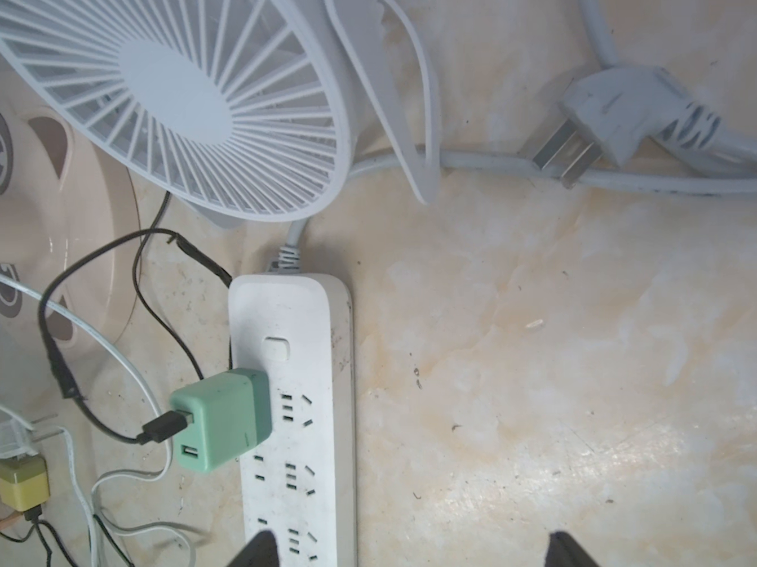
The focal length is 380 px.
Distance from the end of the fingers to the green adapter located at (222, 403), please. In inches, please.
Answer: 5.5 in.
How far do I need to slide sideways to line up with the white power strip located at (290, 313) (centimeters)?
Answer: Left: 7.0 cm.
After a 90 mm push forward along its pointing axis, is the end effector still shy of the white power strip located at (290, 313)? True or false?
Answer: True.
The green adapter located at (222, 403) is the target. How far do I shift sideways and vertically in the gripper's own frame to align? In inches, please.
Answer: Left: 3.9 in; down: 1.4 in.
